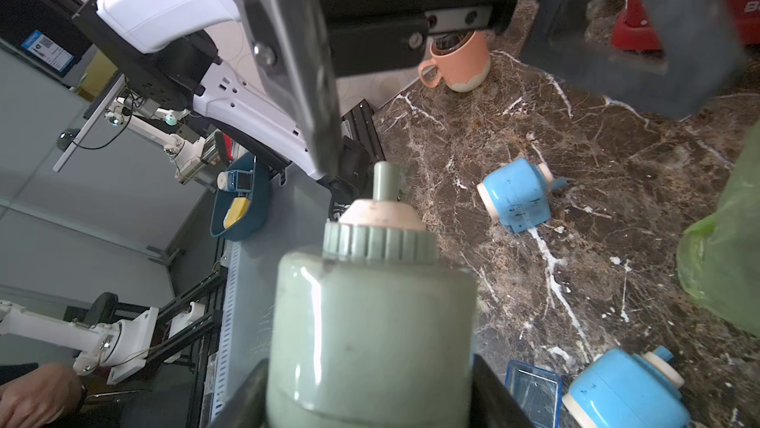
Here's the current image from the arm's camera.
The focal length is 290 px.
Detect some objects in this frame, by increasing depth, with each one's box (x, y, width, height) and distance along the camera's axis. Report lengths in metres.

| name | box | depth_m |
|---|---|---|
| blue bottle | [477, 158, 90, 75] | 0.345 |
| orange mug | [418, 31, 73, 61] | 0.520 |
| blue plastic bin | [210, 153, 60, 88] | 0.749 |
| yellow sponge | [223, 197, 28, 32] | 0.772 |

